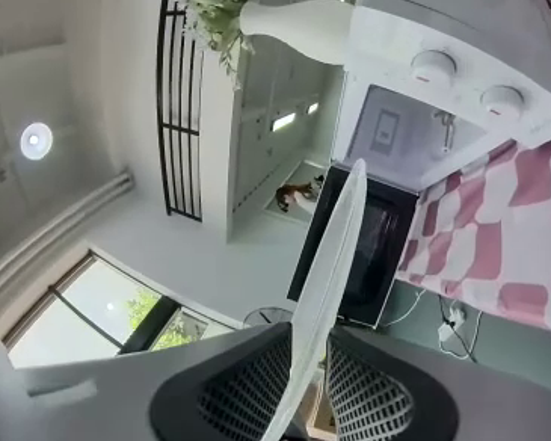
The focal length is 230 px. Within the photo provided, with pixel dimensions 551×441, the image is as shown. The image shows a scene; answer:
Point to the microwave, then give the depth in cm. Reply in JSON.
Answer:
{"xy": [456, 53], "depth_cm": 13.9}

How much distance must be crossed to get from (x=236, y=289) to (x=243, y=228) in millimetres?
1028

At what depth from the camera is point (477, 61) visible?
132 mm

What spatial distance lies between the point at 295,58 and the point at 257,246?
2935 millimetres

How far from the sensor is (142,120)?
3103 millimetres

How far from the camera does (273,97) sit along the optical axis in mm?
3217

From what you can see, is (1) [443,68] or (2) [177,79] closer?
(1) [443,68]

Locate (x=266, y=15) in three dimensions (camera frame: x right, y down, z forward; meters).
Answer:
(-0.027, -0.327, 0.295)

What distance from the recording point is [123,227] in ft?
11.450

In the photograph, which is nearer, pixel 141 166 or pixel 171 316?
pixel 171 316

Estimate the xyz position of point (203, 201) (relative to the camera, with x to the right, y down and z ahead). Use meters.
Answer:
(-1.044, -0.268, 3.260)

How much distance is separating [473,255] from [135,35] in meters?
3.985

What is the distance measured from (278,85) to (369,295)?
3.406 m

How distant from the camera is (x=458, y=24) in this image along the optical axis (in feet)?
0.403

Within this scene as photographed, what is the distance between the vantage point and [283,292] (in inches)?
120.00

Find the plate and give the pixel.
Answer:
[328, 293]

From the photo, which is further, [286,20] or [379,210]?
[379,210]

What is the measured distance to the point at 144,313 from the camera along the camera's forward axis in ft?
9.602

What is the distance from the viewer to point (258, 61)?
2.469m
